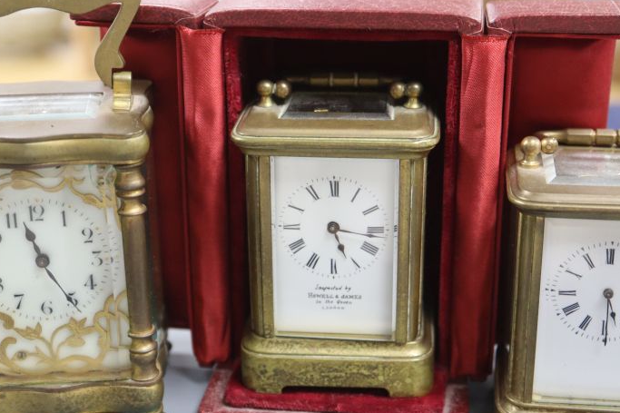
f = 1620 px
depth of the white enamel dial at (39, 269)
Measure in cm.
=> 51.7 cm.
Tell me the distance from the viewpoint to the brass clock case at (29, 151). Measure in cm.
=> 49.4 cm.
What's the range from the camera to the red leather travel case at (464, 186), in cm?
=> 52.9 cm.
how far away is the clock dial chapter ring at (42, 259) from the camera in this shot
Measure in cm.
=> 51.5 cm.
